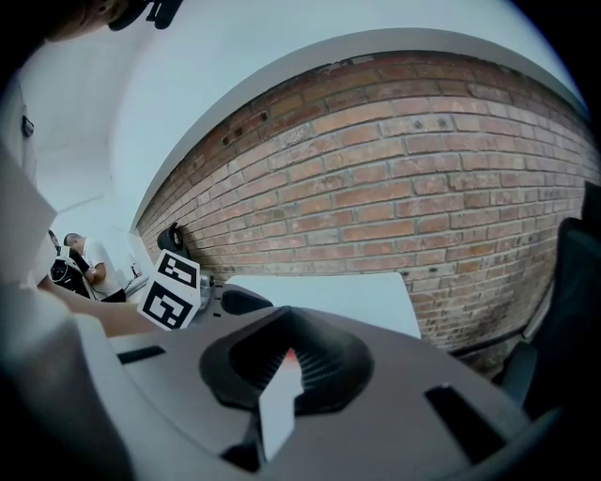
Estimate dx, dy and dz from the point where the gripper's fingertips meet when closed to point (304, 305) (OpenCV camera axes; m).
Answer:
(0.030, 0.158, 0.321)

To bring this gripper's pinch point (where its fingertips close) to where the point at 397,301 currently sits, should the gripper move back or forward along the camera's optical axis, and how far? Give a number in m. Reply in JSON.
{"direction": "forward", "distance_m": 0.214}

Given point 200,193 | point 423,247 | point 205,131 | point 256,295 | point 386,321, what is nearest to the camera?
point 256,295

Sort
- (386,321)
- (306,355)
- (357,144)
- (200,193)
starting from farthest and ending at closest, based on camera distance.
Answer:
1. (200,193)
2. (357,144)
3. (386,321)
4. (306,355)

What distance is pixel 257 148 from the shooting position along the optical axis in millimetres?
438

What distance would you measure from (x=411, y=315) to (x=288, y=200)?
48.9cm

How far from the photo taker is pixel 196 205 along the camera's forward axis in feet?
2.160

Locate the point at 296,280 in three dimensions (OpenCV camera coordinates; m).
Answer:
(-0.005, 0.167, 0.567)

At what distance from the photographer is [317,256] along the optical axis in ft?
1.700

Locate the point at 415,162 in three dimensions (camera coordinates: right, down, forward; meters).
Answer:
(0.326, -0.212, 0.297)

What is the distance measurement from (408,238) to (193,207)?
0.980 meters

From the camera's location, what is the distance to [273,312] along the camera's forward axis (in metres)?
0.100

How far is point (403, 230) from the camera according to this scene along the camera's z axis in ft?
1.234

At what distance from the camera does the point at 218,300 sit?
7.61 inches

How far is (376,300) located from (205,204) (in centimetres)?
81.7

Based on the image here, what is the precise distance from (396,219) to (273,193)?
0.410 metres

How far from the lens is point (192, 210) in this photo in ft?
2.266

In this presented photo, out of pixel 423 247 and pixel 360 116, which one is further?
pixel 423 247

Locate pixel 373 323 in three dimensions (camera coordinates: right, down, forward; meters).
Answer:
(0.185, 0.205, 0.292)

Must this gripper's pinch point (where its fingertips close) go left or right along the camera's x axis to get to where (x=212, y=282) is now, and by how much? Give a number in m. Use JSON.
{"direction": "left", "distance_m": 0.125}

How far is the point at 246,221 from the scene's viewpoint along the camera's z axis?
575 mm

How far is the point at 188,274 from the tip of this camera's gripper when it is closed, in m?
0.144

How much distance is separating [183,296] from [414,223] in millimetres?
542

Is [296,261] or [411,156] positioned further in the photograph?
[296,261]

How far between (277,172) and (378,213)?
351 millimetres

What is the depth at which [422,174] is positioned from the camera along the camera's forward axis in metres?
0.300

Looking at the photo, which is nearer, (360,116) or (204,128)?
(360,116)
